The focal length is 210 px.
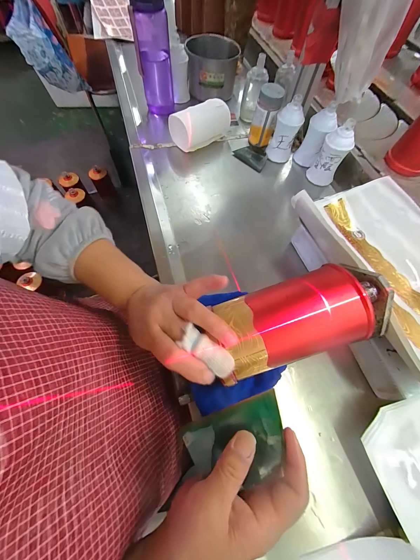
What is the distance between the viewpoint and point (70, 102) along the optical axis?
1598 mm

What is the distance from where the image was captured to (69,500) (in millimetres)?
153

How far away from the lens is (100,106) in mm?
1608

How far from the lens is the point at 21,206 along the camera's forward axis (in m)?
0.234

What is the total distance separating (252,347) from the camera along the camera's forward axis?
207mm

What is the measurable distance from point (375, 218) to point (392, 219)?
0.103ft

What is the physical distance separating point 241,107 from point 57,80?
920 millimetres

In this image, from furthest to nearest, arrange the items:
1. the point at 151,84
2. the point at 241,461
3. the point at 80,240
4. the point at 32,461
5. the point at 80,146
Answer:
the point at 80,146 > the point at 151,84 > the point at 80,240 > the point at 241,461 > the point at 32,461

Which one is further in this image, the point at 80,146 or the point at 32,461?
the point at 80,146

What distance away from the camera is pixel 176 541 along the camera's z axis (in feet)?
0.515

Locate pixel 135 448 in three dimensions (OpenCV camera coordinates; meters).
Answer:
(-0.079, 0.179, 0.227)

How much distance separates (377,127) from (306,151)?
23.1cm

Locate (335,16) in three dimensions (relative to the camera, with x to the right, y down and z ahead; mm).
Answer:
(213, -448, 363)

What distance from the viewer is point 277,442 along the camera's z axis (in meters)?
0.177

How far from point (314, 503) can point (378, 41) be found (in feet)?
1.996

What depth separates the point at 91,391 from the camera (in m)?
0.193

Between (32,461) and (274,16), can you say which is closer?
(32,461)

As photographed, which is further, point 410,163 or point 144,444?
point 410,163

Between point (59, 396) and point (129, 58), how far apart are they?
1034mm

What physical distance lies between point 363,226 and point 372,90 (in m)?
0.505

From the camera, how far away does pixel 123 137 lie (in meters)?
1.493

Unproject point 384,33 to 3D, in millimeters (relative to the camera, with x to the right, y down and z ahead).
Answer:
(241, -341, 294)

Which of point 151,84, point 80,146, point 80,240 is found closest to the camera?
point 80,240
